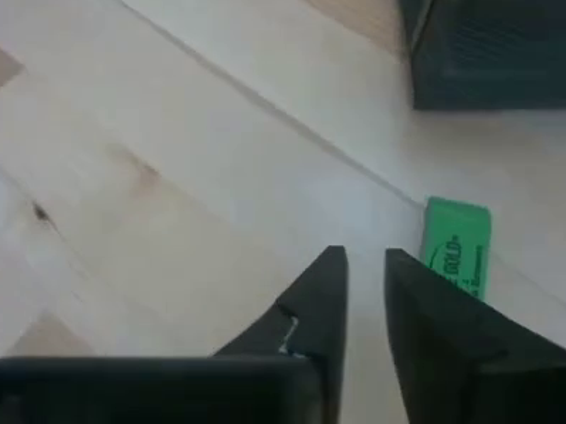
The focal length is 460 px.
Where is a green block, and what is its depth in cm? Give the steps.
Position in the image: (457, 220)
Opposite edges: (424, 244), (488, 251)
Span in pixels = √((488 − 424)² + (251 − 244)²) = 64 px
Physical span ≈ 2.0 cm
Depth = focal length × physical span ÷ span in pixels = 460 × 2.0 ÷ 64 = 14.4 cm
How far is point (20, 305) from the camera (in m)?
0.14
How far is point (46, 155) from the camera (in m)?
0.16
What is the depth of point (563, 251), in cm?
14.5
